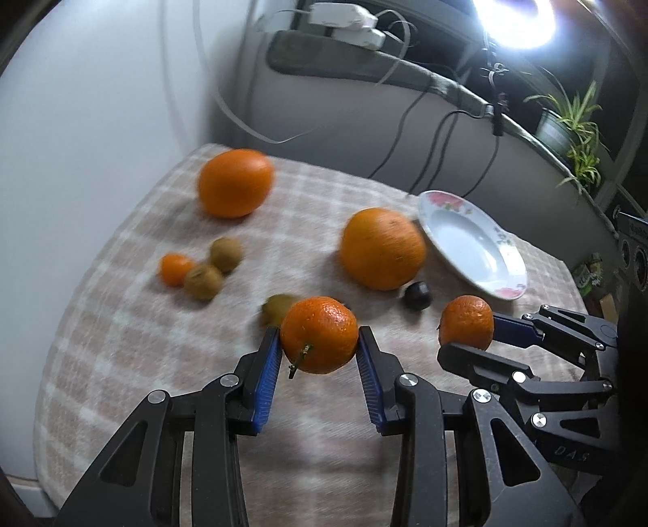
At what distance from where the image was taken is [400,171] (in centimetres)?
46.4

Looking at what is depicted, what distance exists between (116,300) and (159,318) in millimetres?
45

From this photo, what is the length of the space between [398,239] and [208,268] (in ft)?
0.470

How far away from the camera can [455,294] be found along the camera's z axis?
0.234 metres

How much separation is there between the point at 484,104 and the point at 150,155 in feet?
1.794

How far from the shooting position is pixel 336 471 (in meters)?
0.112

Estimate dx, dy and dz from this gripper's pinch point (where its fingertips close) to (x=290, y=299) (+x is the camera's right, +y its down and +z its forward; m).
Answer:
(-0.019, -0.015, 0.029)

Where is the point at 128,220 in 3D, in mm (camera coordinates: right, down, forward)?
(-194, -50, 194)

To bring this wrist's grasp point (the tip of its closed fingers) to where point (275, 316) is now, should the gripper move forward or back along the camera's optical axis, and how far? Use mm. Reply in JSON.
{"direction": "forward", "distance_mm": 21}

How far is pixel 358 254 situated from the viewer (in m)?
0.191

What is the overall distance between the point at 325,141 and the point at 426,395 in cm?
46.8

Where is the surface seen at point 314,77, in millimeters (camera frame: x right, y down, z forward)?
(-8, -334, 341)

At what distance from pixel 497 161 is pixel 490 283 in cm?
34.2

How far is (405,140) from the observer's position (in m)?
0.413

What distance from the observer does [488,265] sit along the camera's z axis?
0.272 m

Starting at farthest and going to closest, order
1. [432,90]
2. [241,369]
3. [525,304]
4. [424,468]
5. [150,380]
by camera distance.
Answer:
[432,90] > [525,304] > [150,380] > [241,369] > [424,468]

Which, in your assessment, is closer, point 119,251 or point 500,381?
point 500,381

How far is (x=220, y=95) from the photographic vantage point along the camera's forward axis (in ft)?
1.049

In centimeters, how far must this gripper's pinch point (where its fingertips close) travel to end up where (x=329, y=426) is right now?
6.2

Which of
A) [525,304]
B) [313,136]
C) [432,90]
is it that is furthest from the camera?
[313,136]

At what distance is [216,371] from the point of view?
13.7cm

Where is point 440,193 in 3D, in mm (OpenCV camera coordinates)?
(168, -105, 305)

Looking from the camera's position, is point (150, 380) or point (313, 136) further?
point (313, 136)

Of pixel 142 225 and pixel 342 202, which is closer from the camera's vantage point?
pixel 142 225

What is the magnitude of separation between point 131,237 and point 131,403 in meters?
0.151

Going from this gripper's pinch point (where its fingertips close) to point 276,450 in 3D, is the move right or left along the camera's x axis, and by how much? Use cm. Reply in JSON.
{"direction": "left", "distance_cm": 2.5}

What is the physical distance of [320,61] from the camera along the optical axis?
31.4 cm
